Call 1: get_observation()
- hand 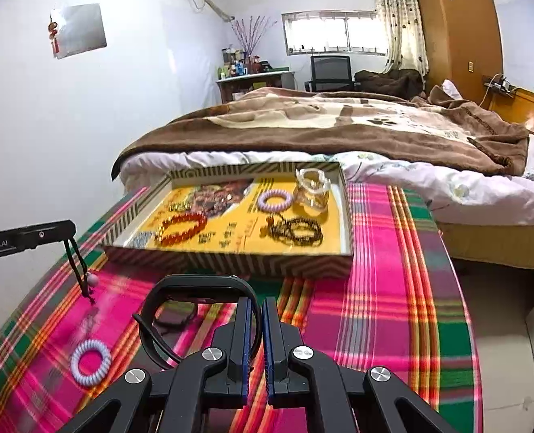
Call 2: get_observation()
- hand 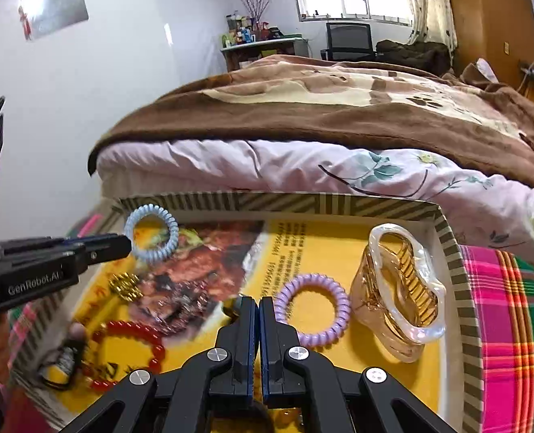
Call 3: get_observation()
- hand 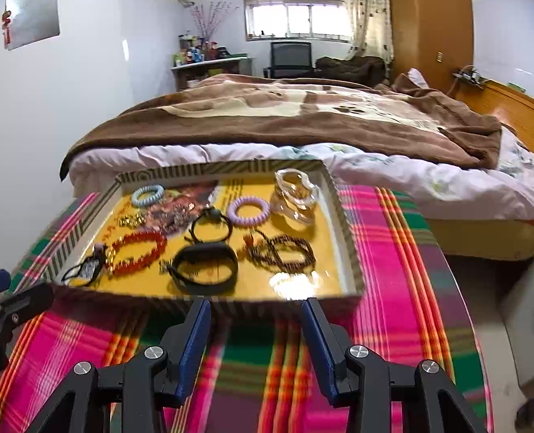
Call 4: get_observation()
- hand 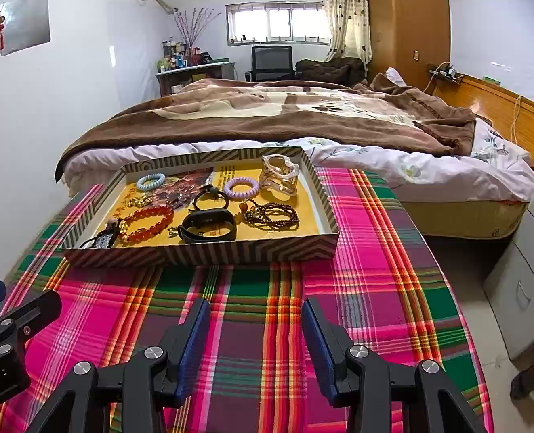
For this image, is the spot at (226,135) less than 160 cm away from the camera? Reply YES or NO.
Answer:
YES
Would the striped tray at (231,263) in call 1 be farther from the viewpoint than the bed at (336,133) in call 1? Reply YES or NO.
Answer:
NO
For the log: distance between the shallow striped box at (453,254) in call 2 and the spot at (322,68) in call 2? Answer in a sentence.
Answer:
The distance of the shallow striped box at (453,254) in call 2 from the spot at (322,68) in call 2 is about 117.8 cm.
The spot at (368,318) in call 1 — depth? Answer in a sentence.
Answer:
From where the picture was taken, the spot at (368,318) in call 1 is about 19.7 cm away.
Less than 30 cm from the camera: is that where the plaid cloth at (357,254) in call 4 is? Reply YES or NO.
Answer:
YES
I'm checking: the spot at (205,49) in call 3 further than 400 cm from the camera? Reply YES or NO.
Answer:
NO
